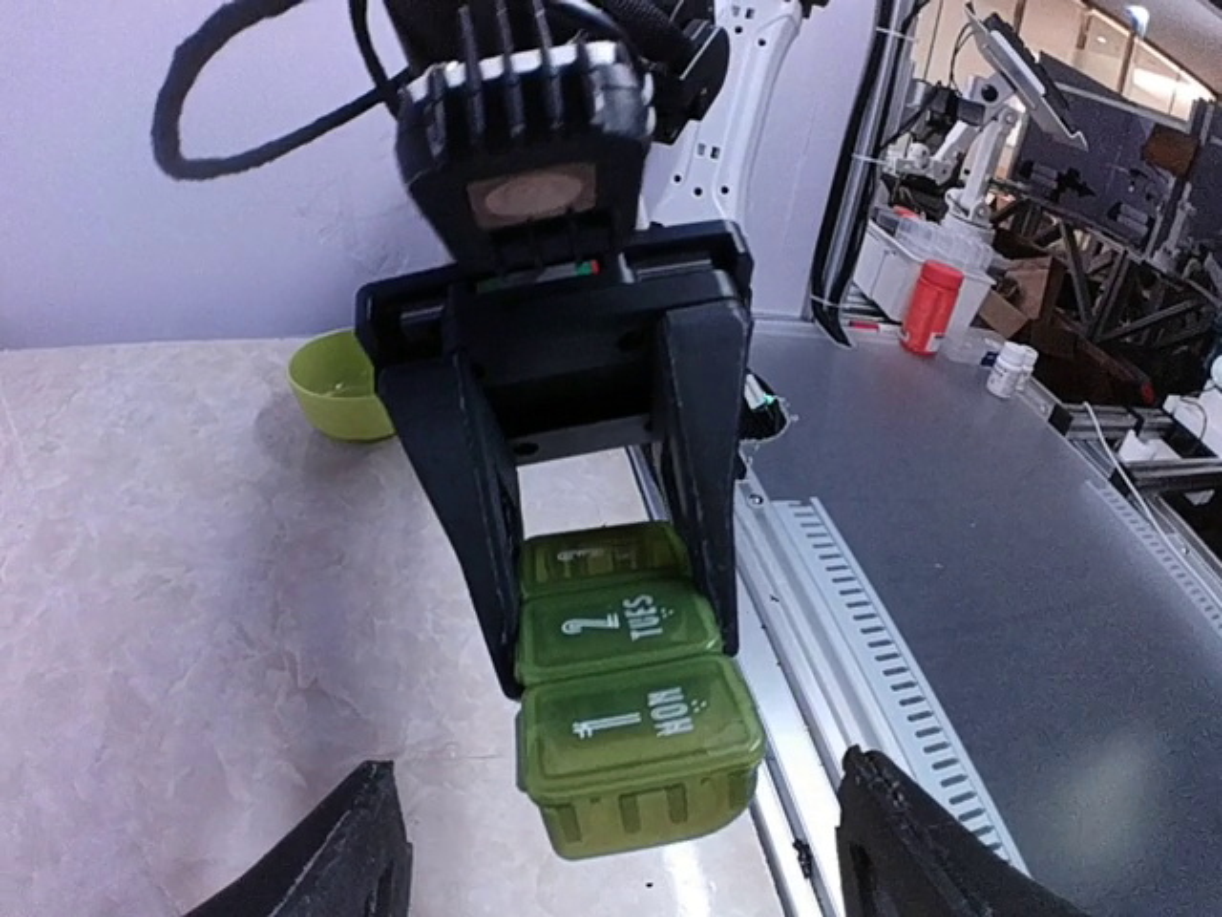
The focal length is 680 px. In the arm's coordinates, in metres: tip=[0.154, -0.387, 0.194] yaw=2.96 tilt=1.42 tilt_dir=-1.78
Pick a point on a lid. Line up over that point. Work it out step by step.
Lid: pixel (631, 730)
Where the gripper would land: (617, 807)
Error right in the image ≈ 0.002 m
Error up in the image ≈ 0.014 m
Image right, in the arm's axes = (cos(yaw), sin(yaw)) = (cos(2.96), sin(2.96)) = (-0.984, 0.181)
Image up, in the arm's axes = (-sin(yaw), cos(yaw)) = (-0.181, -0.984)
Move = error right × image right + error up × image up = 0.002 × (-0.984, 0.181) + 0.014 × (-0.181, -0.984) = (-0.005, -0.013) m
Goal = tip + move = (0.154, -0.387) + (-0.005, -0.013) = (0.149, -0.400) m
Length of the move = √((-0.005)² + (-0.013)²) = 0.014 m
Already lined up (within 0.02 m)? 0.014 < 0.02, so yes
